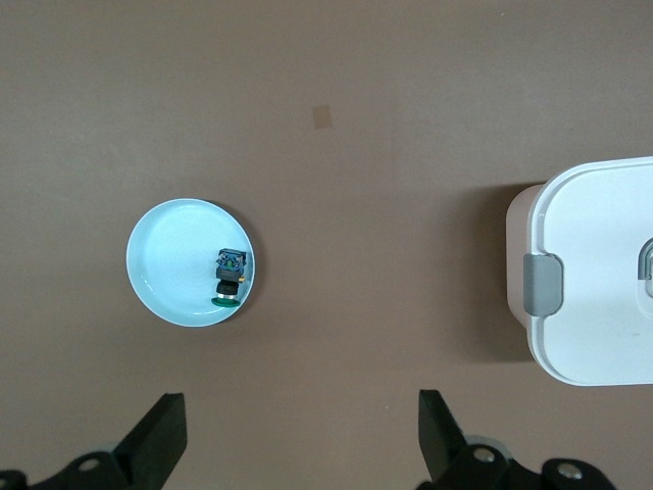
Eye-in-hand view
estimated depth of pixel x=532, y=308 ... 41.9 cm.
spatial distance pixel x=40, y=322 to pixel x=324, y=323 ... 44.3 cm.
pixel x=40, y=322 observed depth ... 60.8 cm.
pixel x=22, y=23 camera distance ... 54.2 cm.
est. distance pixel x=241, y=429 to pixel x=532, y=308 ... 46.1 cm.
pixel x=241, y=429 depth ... 61.8 cm.
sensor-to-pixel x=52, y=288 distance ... 59.9 cm.
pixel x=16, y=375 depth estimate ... 62.3 cm.
